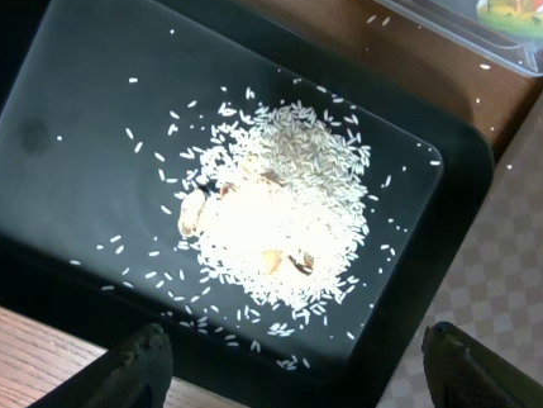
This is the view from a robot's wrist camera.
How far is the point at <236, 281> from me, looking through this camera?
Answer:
About 9.9 inches.
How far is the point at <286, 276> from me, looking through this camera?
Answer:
About 9.9 inches.
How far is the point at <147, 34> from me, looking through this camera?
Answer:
About 9.2 inches.
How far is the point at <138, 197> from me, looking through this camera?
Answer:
About 9.6 inches.
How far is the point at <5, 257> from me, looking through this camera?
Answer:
About 9.7 inches.
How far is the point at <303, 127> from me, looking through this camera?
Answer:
About 9.5 inches.
